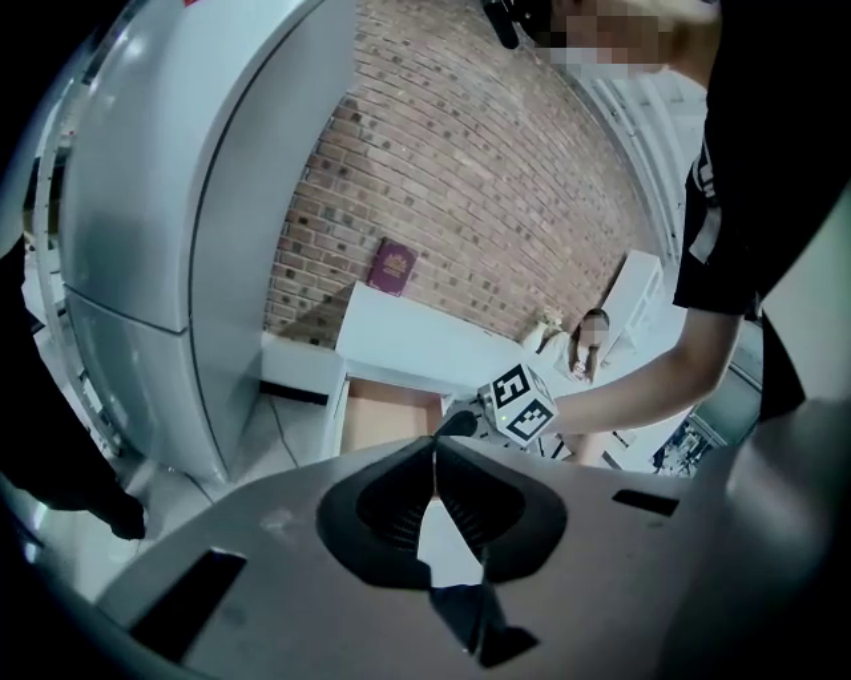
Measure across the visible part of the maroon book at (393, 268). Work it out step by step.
True size ≈ 15.4 cm
Edges: (372, 259), (408, 274)
Size in the image = √((408 - 372)² + (274 - 259)²) = 39 px
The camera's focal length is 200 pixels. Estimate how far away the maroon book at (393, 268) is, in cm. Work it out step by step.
Depth = focal length · true size / size in the image = 200 · 15.4 / 39 = 79.0 cm
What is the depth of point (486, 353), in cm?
72.6
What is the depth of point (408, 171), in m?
0.632
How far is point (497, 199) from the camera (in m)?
0.771
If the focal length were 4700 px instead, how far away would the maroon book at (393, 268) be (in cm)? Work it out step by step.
Depth = focal length · true size / size in the image = 4700 · 15.4 / 39 = 1855.9 cm
